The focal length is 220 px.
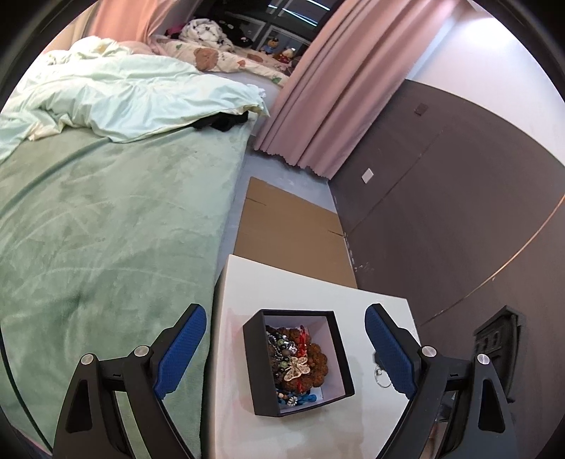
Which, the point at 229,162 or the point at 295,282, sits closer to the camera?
the point at 295,282

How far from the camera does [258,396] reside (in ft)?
0.625

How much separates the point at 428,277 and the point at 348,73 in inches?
52.16

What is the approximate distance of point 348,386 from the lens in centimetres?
21.2

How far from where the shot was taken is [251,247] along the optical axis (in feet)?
3.179

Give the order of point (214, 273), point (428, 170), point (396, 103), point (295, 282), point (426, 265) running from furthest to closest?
point (396, 103) > point (428, 170) > point (426, 265) > point (295, 282) > point (214, 273)

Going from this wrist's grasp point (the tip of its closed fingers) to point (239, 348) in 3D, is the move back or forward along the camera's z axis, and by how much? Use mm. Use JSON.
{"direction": "forward", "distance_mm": 107}

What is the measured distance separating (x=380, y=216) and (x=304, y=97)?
931 mm

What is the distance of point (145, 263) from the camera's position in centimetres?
23.9

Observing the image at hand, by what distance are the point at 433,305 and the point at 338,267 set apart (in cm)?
57.3

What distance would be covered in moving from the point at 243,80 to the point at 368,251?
1.407 metres

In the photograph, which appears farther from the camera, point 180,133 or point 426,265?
point 426,265

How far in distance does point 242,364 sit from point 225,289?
0.335ft

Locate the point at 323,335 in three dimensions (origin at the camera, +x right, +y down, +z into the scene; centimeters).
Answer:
(5.3, 12.0, 26.9)

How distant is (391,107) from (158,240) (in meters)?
1.714

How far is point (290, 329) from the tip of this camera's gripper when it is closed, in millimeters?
156

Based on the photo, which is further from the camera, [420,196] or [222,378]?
[420,196]

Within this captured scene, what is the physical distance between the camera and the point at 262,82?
3.982 ft

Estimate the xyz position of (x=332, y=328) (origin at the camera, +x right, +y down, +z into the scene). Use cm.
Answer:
(6.2, 10.6, 26.0)

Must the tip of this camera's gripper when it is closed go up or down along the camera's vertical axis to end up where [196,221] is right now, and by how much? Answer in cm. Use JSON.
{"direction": "up", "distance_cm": 7.5}

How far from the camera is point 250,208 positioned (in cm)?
114.0

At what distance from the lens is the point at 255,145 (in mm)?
1483

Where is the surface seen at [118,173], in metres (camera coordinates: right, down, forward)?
(-0.303, -0.133, 0.296)

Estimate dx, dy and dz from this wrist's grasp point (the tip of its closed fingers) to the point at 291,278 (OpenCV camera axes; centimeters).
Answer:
(1.2, 1.8, 22.2)

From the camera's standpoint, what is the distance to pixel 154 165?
14.04 inches

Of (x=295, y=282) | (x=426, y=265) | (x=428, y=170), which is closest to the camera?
(x=295, y=282)

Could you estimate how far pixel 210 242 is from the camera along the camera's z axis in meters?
0.323
